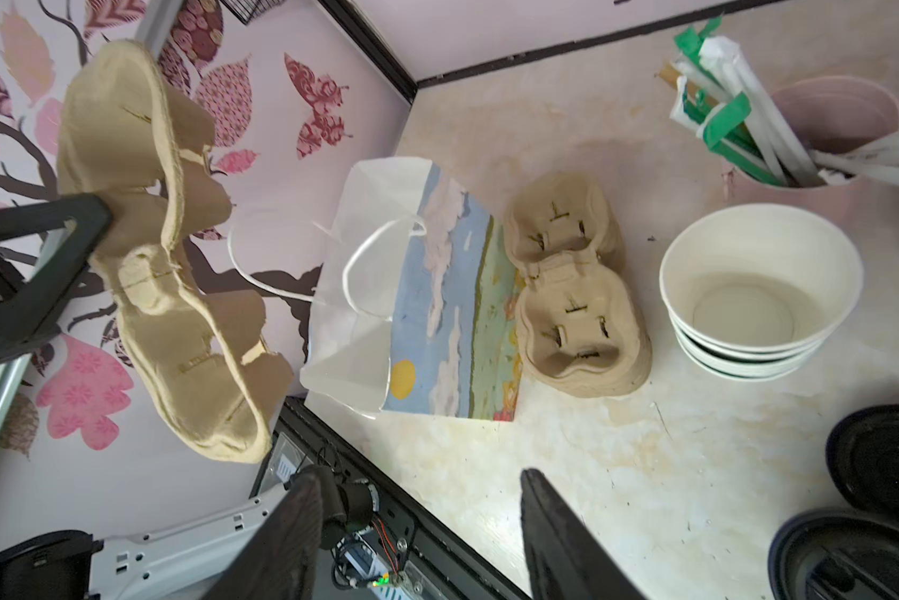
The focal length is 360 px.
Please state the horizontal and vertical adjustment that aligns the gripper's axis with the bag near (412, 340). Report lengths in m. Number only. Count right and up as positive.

[-0.008, -0.082]

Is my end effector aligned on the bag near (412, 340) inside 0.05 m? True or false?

False

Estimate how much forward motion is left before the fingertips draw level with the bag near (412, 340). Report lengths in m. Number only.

0.190

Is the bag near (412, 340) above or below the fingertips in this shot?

Above

